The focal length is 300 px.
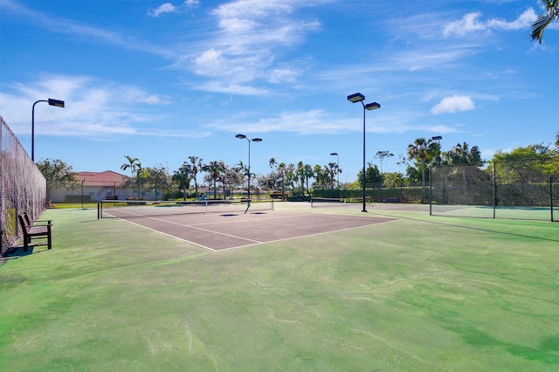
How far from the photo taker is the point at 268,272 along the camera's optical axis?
566 centimetres

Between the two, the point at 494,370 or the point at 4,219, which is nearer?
the point at 494,370

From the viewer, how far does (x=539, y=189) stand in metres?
25.7

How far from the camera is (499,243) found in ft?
28.3

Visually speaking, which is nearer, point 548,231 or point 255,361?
point 255,361

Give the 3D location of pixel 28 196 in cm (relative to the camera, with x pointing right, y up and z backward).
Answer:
(-1033, -41, -1216)

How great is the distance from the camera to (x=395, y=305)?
398 cm

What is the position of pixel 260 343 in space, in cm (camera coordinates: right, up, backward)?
(-19, -161, -302)

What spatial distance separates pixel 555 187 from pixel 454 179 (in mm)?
7623

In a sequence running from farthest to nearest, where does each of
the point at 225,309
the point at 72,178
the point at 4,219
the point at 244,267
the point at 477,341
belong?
the point at 72,178 → the point at 4,219 → the point at 244,267 → the point at 225,309 → the point at 477,341

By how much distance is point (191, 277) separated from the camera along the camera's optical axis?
533 cm

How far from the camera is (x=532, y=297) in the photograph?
4.24m

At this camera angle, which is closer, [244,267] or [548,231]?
[244,267]

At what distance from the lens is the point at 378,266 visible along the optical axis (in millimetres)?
5957

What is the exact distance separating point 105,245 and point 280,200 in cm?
4503

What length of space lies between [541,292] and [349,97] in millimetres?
16850

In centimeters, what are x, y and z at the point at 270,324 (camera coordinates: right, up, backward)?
(-11, -161, -344)

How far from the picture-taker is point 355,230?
1160 centimetres

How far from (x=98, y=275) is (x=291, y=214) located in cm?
1510

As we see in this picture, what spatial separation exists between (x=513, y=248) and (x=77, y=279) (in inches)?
399

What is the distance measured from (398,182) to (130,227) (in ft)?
195

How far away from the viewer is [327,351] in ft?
9.40

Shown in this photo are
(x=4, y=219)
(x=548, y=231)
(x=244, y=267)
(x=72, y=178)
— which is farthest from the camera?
(x=72, y=178)
